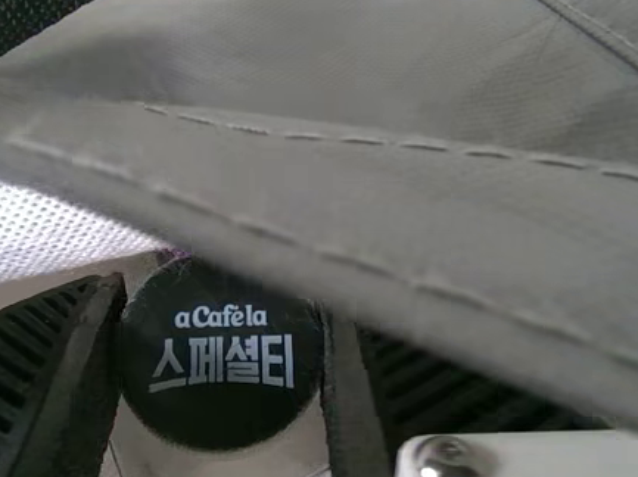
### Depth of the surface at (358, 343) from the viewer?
Roughly 91 millimetres

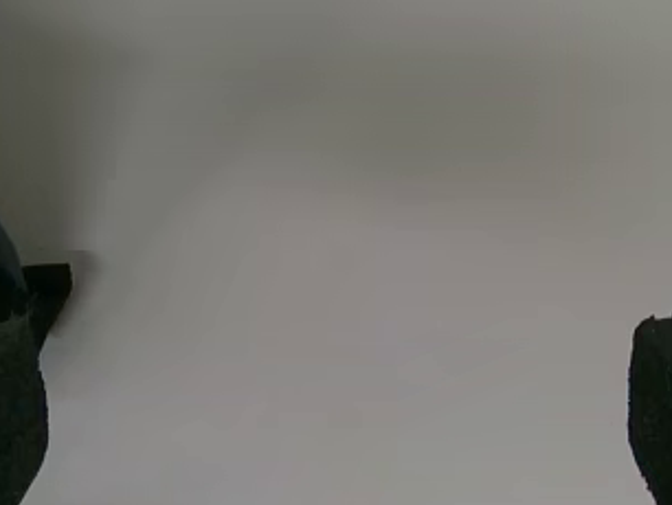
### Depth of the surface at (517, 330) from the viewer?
Roughly 290 millimetres

